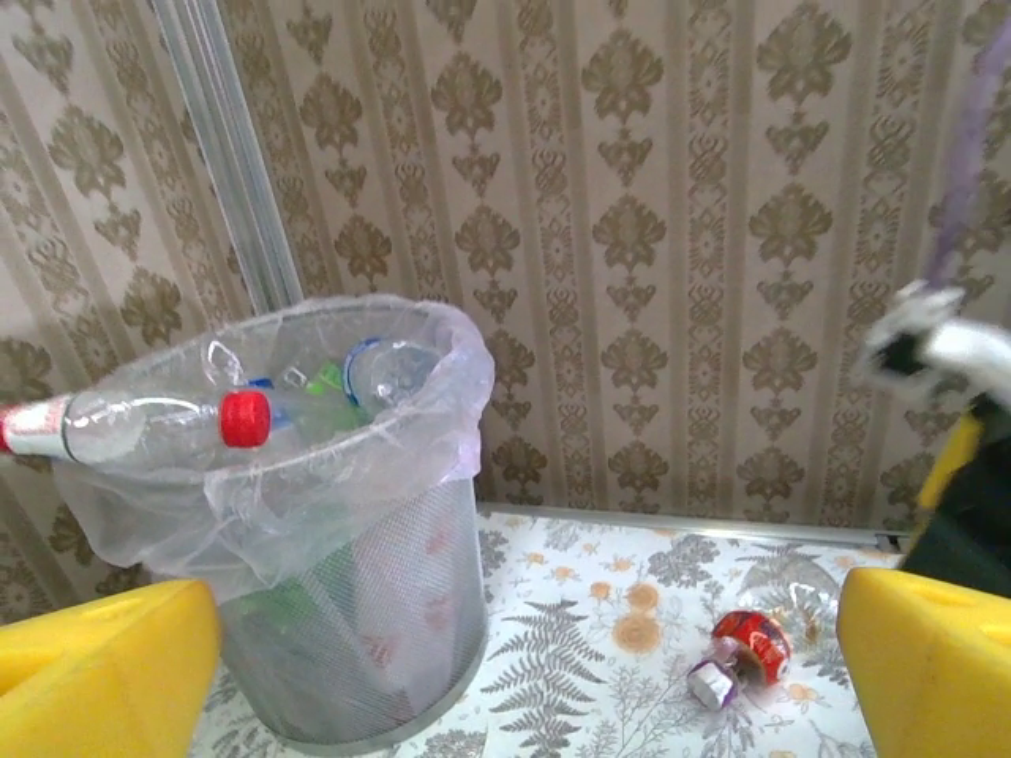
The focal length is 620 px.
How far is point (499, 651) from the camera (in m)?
0.534
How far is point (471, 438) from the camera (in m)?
0.405
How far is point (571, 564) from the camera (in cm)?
61.3
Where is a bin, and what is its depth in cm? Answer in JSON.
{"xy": [335, 551], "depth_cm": 36.5}
